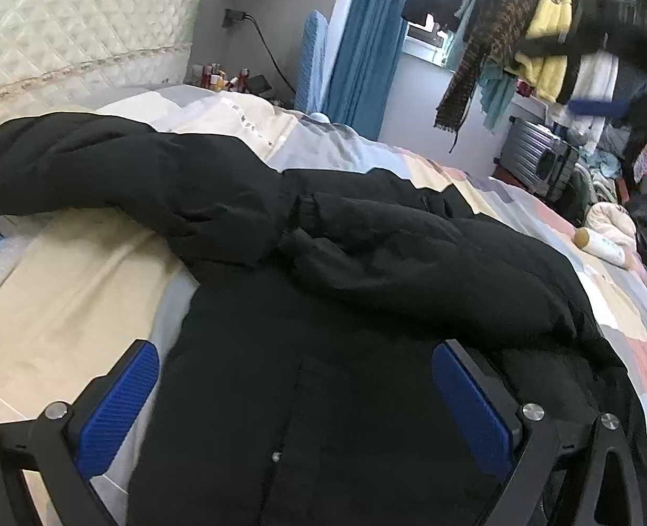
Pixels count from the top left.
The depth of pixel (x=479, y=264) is 11.9 inches.
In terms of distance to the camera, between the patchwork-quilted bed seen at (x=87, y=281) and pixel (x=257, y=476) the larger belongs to the patchwork-quilted bed seen at (x=87, y=281).
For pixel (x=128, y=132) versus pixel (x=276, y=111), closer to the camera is pixel (x=128, y=132).
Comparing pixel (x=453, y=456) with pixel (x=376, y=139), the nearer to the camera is pixel (x=453, y=456).
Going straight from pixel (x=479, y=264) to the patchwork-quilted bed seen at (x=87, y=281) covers 15.1 inches.
